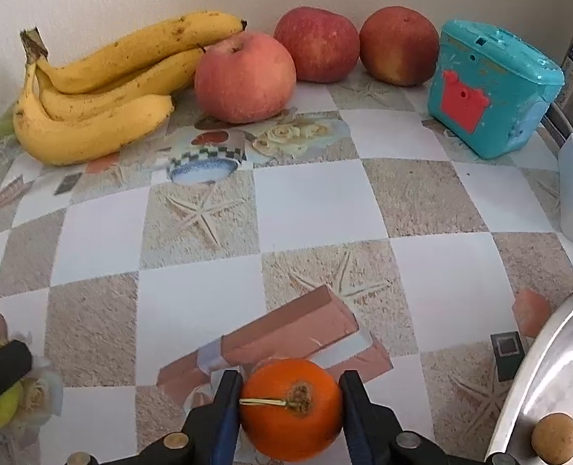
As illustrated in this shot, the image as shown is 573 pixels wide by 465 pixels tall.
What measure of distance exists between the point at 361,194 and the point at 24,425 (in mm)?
237

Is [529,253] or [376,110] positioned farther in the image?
[376,110]

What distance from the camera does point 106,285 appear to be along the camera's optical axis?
0.160m

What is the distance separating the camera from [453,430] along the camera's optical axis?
0.109 m

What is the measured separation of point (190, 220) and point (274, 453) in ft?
0.427

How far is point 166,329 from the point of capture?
0.472 feet

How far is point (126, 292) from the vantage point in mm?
156

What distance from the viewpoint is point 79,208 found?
0.637 feet

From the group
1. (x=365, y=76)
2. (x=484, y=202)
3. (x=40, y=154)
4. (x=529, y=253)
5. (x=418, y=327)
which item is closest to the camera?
(x=418, y=327)

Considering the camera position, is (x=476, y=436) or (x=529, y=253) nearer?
(x=476, y=436)

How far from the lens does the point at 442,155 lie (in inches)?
8.12

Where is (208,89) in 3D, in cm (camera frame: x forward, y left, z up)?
(20.4, 5.2, 10.0)

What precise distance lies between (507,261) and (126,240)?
221 millimetres

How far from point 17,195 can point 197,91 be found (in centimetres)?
18.5

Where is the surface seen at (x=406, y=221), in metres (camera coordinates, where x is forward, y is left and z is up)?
(0.172, -0.066, 0.008)

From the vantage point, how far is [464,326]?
13.7cm

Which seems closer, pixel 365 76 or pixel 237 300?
pixel 237 300

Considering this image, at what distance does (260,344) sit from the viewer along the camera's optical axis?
138mm

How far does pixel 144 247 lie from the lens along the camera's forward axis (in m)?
0.171

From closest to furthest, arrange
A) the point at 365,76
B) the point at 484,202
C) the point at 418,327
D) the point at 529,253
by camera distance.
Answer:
the point at 418,327 < the point at 529,253 < the point at 484,202 < the point at 365,76

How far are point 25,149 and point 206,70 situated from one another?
0.175m

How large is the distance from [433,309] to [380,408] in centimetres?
7.4

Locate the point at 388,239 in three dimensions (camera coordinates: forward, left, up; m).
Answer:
(0.165, -0.053, -0.003)
